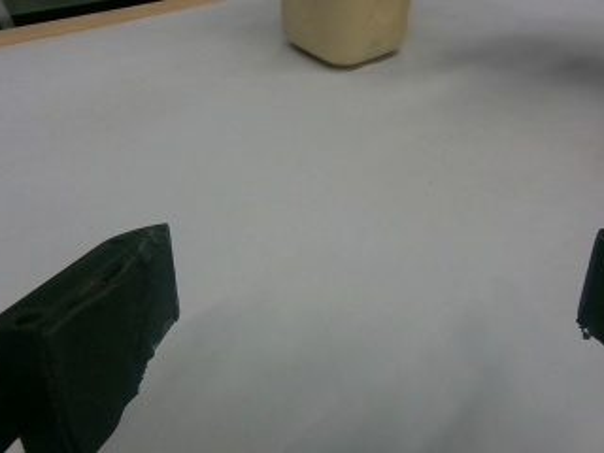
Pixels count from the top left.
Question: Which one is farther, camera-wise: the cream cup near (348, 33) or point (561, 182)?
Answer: The cream cup near (348, 33)

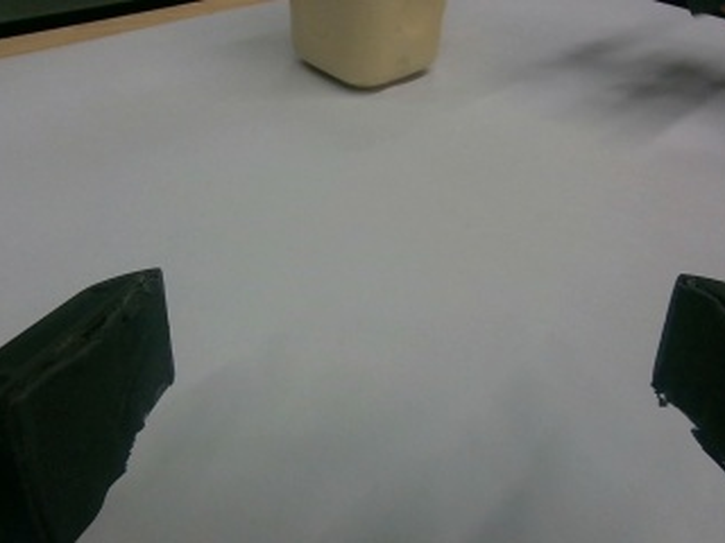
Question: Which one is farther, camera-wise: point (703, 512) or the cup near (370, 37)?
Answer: The cup near (370, 37)

